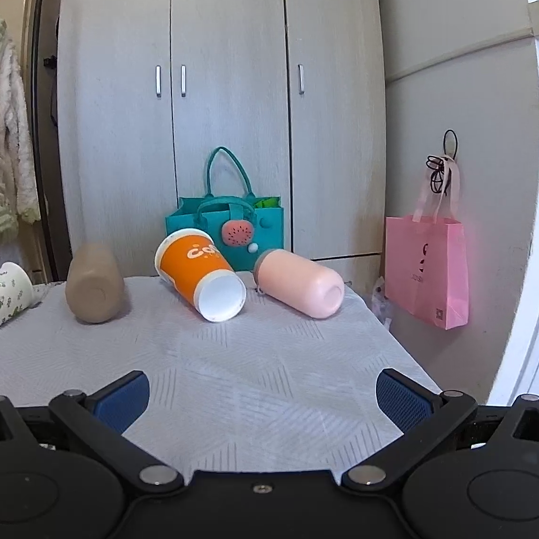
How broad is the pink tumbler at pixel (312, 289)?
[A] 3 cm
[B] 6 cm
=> B
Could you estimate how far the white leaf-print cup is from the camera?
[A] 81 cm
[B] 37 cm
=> B
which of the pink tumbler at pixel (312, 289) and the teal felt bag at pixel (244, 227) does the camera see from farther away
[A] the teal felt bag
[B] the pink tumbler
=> A
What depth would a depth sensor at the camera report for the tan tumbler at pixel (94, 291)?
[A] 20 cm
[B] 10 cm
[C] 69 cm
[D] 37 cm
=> D
